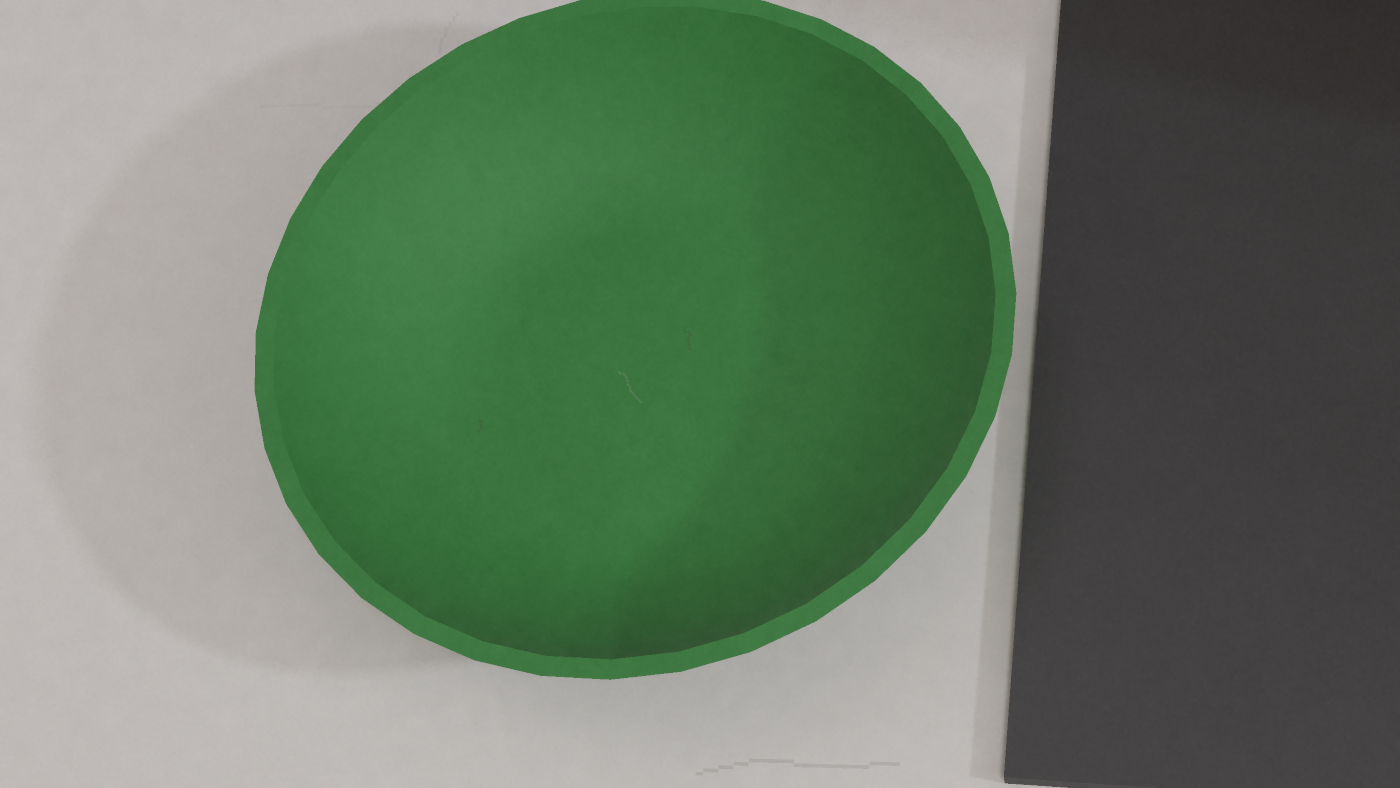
The distance between the lens and the bowl at pixel (634, 335) is 40.3 cm.
The camera sees the surface at (444, 233) at a depth of 41.1 cm.
As the crow flies, the bowl at pixel (634, 335) to the surface at (697, 269) is 1.5 cm.
The vector from the surface at (444, 233) to the surface at (863, 564) has a length of 9.6 cm.
Relative to the camera, the surface at (142, 257) sits at a depth of 43.0 cm.
Measured from the camera, the surface at (620, 98) is 41.2 cm away.
Measured point to point, the surface at (968, 390) and the surface at (620, 98) are 8.1 cm apart.
